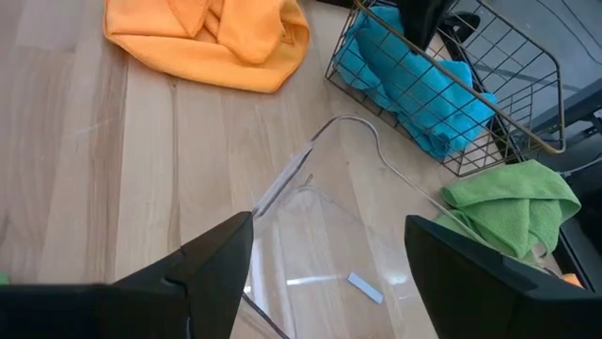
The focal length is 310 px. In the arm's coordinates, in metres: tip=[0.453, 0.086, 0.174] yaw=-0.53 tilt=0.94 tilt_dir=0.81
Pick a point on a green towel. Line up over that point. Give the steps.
Green towel: pixel (513, 202)
Going straight down, the gripper lands at: (250, 297)
Gap right in the picture ≈ 0.295 m
Gap up in the picture ≈ 0.114 m
Picture right, in the arm's axes = (cos(yaw), sin(yaw)) = (cos(-0.53), sin(-0.53)) = (0.863, -0.506)
Picture up, in the arm's axes = (-sin(yaw), cos(yaw)) = (0.506, 0.863)
Move = gap right * picture right + gap up * picture up = 0.295 * (0.863, -0.506) + 0.114 * (0.506, 0.863) = (0.312, -0.051) m
Target = tip + move = (0.453, 0.086) + (0.312, -0.051) = (0.765, 0.035) m
Length of the move = sqrt(0.312^2 + (-0.051)^2) = 0.316 m
Lined up to begin with (within 0.02 m)? 0.316 >= 0.02, so no
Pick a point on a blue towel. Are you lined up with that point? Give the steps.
Blue towel: pixel (381, 70)
Going straight down, the gripper lands at: (250, 297)
Gap right in the picture ≈ 0.128 m
Gap up in the picture ≈ 0.259 m
Picture right, in the arm's axes = (cos(yaw), sin(yaw)) = (cos(-0.53), sin(-0.53)) = (0.863, -0.506)
Picture up, in the arm's axes = (-sin(yaw), cos(yaw)) = (0.506, 0.863)
Move = gap right * picture right + gap up * picture up = 0.128 * (0.863, -0.506) + 0.259 * (0.506, 0.863) = (0.242, 0.159) m
Target = tip + move = (0.453, 0.086) + (0.242, 0.159) = (0.695, 0.245) m
Length of the move = sqrt(0.242^2 + 0.159^2) = 0.290 m
Lined up (within 0.02 m)? 0.290 >= 0.02, so no
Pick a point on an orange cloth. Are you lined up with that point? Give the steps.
Orange cloth: pixel (222, 42)
Going straight down, the gripper lands at: (250, 297)
Gap right in the picture ≈ -0.063 m
Gap up in the picture ≈ 0.266 m
Picture right, in the arm's axes = (cos(yaw), sin(yaw)) = (cos(-0.53), sin(-0.53)) = (0.863, -0.506)
Picture up, in the arm's axes = (-sin(yaw), cos(yaw)) = (0.506, 0.863)
Move = gap right * picture right + gap up * picture up = -0.063 * (0.863, -0.506) + 0.266 * (0.506, 0.863) = (0.080, 0.261) m
Target = tip + move = (0.453, 0.086) + (0.080, 0.261) = (0.533, 0.347) m
Length of the move = sqrt(0.080^2 + 0.261^2) = 0.273 m
Lined up (within 0.02 m)? 0.273 >= 0.02, so no
